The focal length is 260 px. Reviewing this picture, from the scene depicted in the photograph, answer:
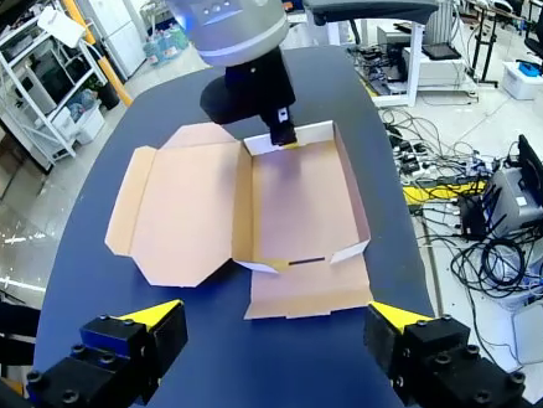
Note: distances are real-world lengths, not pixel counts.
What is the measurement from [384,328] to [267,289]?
0.698 feet

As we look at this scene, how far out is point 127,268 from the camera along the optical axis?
36.4 centimetres

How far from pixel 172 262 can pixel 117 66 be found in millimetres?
4279

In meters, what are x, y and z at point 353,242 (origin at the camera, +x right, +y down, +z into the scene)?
(0.099, 0.046, 0.302)

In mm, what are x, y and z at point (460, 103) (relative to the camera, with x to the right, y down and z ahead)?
(1363, -743, 1432)

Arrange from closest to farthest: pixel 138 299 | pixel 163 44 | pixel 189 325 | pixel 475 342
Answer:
pixel 189 325
pixel 138 299
pixel 475 342
pixel 163 44

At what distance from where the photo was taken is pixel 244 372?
0.245 meters

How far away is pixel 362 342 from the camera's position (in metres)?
0.236

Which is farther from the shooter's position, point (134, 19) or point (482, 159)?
point (134, 19)

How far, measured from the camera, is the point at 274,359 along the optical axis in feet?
0.814

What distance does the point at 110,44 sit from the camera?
280.9 centimetres

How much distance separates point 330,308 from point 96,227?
0.456 meters

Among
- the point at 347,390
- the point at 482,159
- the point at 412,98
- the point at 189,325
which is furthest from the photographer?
the point at 412,98

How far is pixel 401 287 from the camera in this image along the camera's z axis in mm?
259

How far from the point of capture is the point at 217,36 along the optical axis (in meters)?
0.186

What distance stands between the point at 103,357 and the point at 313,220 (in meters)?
0.293

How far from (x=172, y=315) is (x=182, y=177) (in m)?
0.265

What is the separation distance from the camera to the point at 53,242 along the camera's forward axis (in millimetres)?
1672

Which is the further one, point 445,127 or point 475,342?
point 445,127

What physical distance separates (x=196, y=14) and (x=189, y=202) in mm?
223

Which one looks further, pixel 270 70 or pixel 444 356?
pixel 270 70

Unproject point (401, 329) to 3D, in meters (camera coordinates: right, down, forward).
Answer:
(0.051, 0.049, 0.086)

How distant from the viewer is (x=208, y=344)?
27.3cm
